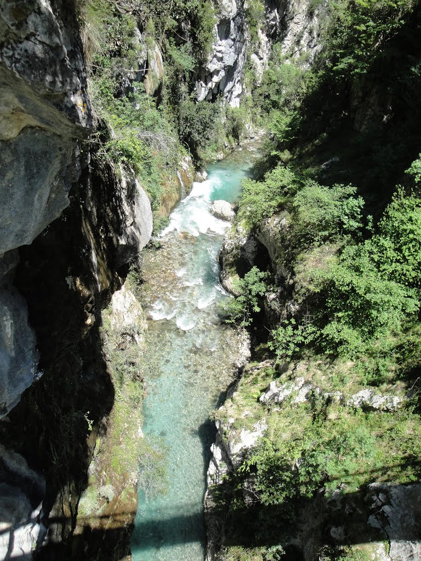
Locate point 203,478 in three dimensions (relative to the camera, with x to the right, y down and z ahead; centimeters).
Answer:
(-17, 483, 827)

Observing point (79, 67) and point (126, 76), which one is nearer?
point (79, 67)

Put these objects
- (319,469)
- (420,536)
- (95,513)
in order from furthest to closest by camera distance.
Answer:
(95,513) → (319,469) → (420,536)

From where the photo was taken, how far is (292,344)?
848cm

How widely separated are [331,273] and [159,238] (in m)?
8.58

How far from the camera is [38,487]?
5883 mm

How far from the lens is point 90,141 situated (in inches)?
208

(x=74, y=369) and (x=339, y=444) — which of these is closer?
(x=339, y=444)

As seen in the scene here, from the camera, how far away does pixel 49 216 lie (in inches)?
171

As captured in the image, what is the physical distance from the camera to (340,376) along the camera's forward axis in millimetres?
7066

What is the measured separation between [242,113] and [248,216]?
55.3 ft

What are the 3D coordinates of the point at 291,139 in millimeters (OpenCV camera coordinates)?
(4023, -6949, 16734)

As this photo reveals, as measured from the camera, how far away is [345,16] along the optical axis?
15.2 meters

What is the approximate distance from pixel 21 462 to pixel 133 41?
1299cm

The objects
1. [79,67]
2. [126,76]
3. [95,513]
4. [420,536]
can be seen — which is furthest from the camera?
[126,76]

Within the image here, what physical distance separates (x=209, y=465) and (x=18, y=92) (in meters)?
8.27

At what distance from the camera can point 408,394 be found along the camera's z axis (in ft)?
20.0

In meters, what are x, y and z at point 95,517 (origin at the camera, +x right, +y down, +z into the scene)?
(-2.38, 4.90, 6.99)

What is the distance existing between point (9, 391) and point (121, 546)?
16.2 ft

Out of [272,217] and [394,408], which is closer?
[394,408]

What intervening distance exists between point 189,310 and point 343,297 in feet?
19.2

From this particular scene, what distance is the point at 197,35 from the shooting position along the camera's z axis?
59.3 ft

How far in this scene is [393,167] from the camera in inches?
393
